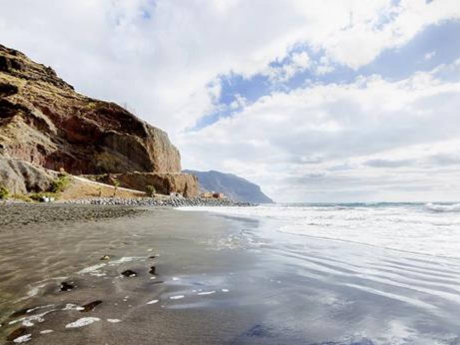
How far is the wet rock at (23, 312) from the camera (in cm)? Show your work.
Opposite edges: (9, 316), (38, 307)
Real span: about 32.1 cm
Span in pixels = sqrt((38 - 9)^2 + (316 - 307)^2) = 30 px
Focal length: about 330 px
Depth = focal length * real span / span in pixels = 330 * 32.1 / 30 = 353.1 cm
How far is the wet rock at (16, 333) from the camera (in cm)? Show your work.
Opposite edges: (6, 339), (28, 328)
Real span: about 21.5 cm
Span in pixels = sqrt((28 - 6)^2 + (339 - 328)^2) = 25 px
Depth = focal length * real span / span in pixels = 330 * 21.5 / 25 = 283.8 cm
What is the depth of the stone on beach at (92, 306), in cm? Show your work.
Opposite edges: (80, 310), (102, 302)
Real span: about 27.9 cm
Span in pixels = sqrt((102 - 80)^2 + (310 - 302)^2) = 23 px
Depth = focal length * real span / span in pixels = 330 * 27.9 / 23 = 400.3 cm
